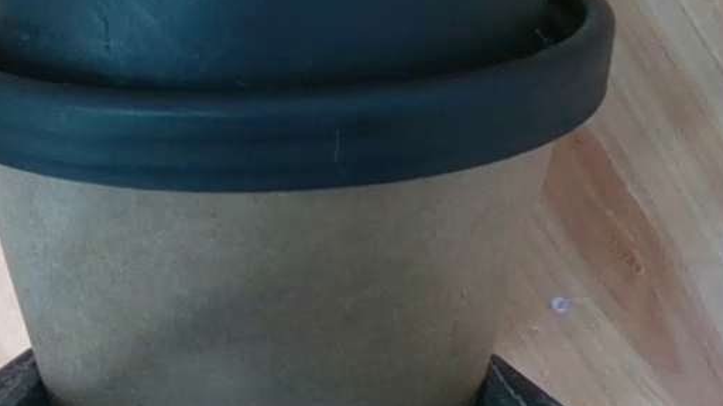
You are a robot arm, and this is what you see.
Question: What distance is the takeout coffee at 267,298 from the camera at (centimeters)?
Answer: 9.6

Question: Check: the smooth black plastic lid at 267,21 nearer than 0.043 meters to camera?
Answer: no

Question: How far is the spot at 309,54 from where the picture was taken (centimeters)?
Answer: 8.7

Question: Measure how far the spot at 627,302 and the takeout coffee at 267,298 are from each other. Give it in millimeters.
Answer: 108

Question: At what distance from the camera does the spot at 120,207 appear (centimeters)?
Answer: 9.0

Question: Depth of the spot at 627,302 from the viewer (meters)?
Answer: 0.184

